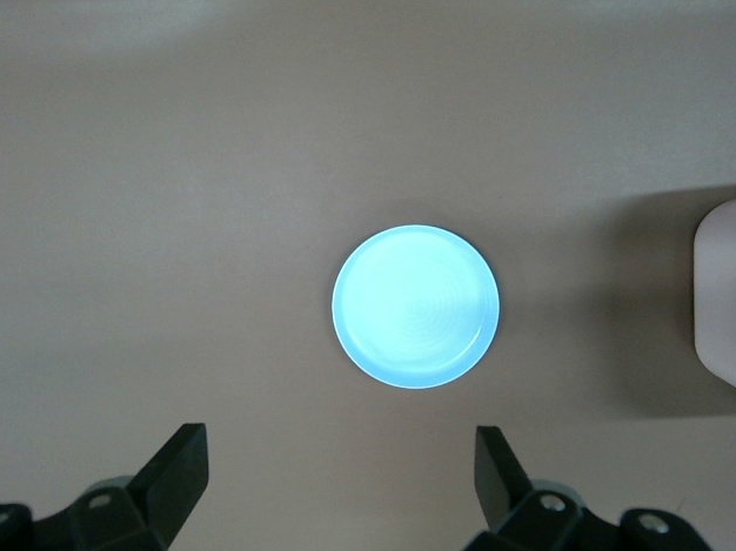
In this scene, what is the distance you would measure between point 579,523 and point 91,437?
2.105ft

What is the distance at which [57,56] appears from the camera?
1.707 feet

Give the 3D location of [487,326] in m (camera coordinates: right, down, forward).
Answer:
(0.132, 0.056, 0.504)

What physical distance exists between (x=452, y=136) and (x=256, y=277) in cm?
27.2

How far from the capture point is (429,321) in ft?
1.697

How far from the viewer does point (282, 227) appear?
1.718 ft

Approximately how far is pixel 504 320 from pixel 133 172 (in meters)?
0.462

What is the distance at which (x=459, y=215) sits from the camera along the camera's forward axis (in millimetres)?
506

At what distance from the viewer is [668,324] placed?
50.2 centimetres

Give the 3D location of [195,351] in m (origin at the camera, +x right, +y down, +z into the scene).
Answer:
(-0.209, 0.093, 0.551)

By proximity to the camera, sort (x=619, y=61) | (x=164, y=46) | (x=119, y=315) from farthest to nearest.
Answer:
(x=119, y=315) → (x=164, y=46) → (x=619, y=61)

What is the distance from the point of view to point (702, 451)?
20.34 inches

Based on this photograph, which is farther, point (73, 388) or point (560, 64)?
point (73, 388)

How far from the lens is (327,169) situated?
1.679 feet

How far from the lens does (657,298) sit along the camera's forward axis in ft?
1.640

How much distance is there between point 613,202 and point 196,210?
1.530 feet
